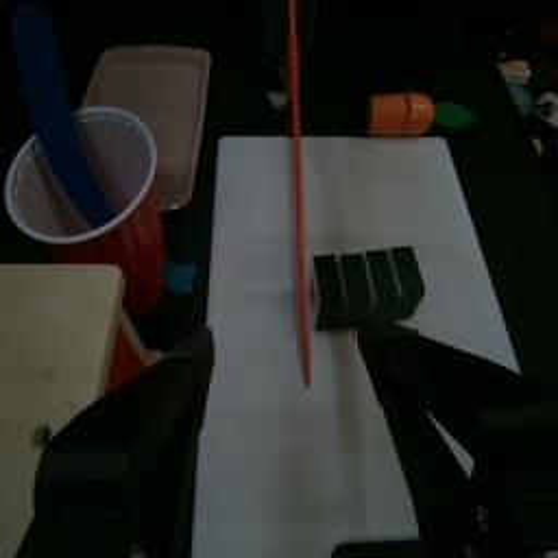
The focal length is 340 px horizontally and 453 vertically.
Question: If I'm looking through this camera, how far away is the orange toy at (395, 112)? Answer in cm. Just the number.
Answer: 39.8

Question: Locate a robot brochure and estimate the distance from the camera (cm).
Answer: not in this picture

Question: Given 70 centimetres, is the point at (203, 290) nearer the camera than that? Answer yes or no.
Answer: yes

